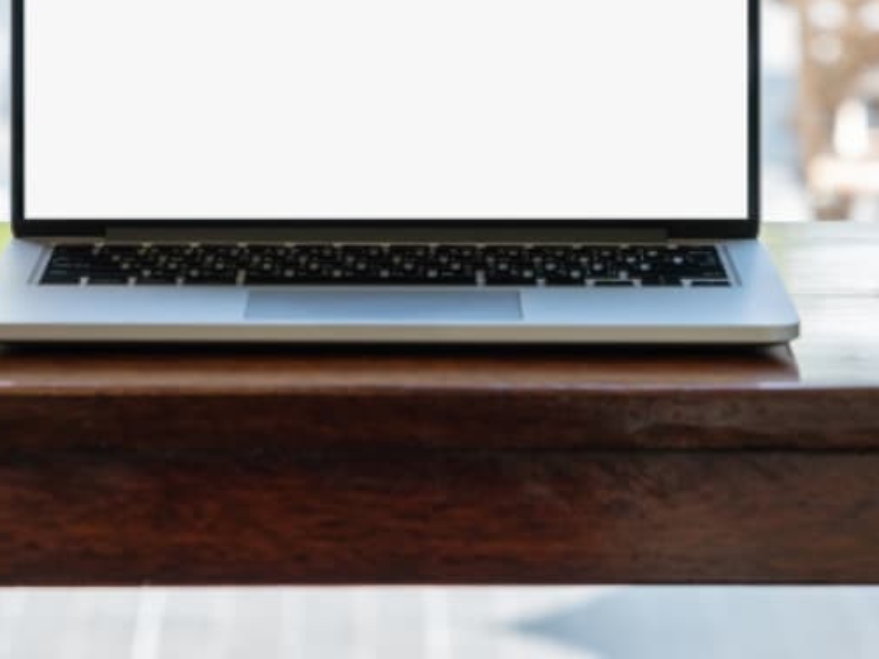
**Question:** What's the 3D distance the laptop located at (385,43) to the laptop keyboard located at (384,264)?
(A) 0.3 feet (B) 1.6 feet (C) 0.6 feet (D) 0.9 feet
**Answer:** (A)

**Question:** What would a ruler say the laptop keyboard located at (384,264) is, lengthwise?
(A) 1.6 feet (B) 0.9 feet
**Answer:** (B)

**Question:** Give me the direct distance from the laptop hinge located at (392,231) to the laptop trackpad located at (382,308).
(A) 0.4 feet (B) 0.2 feet (C) 0.6 feet
**Answer:** (A)

**Question:** So how far away from us is the laptop trackpad located at (382,308) in this picture?
(A) 9.3 feet (B) 4.3 feet
**Answer:** (B)

**Question:** I need the length of the laptop trackpad located at (382,308).
(A) 0.3 feet (B) 0.2 feet (C) 0.1 feet (D) 0.7 feet
**Answer:** (A)

